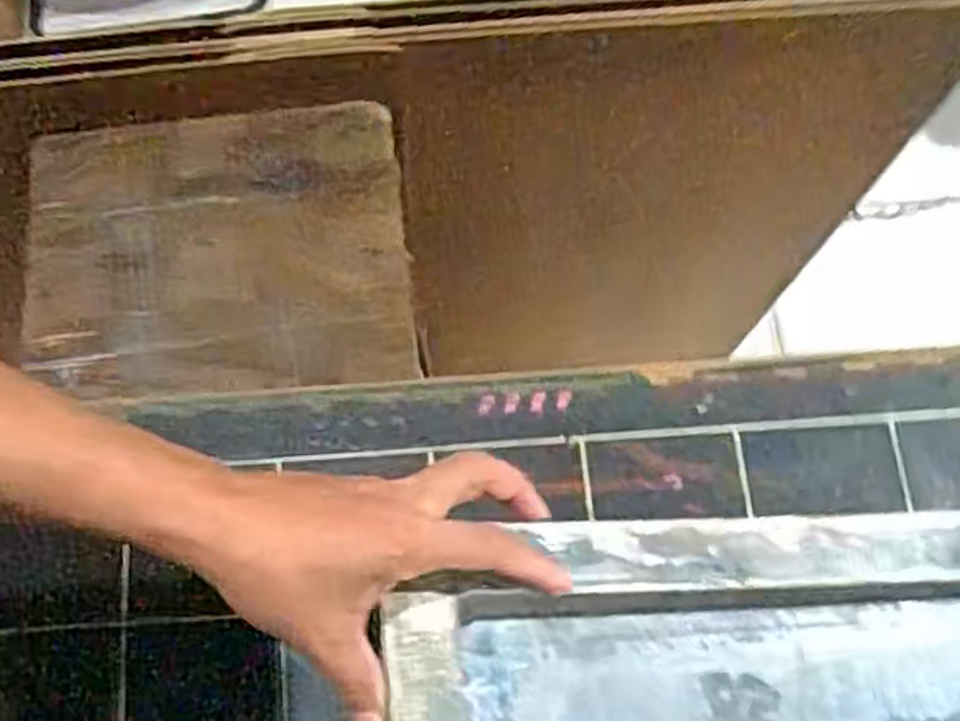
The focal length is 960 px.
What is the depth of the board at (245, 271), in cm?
71.7
